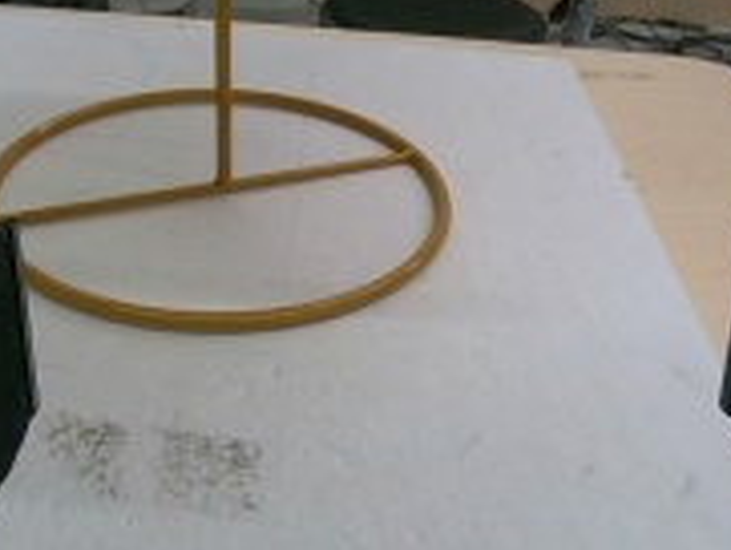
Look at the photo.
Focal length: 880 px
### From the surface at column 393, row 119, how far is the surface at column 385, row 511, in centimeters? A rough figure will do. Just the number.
20

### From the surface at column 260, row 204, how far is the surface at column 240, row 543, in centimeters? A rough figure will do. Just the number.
14

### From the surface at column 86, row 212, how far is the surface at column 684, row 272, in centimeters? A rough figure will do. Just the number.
21

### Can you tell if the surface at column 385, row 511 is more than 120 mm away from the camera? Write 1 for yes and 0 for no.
1

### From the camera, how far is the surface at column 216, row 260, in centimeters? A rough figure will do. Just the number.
27

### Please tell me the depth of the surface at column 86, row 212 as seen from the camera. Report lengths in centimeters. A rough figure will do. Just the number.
28

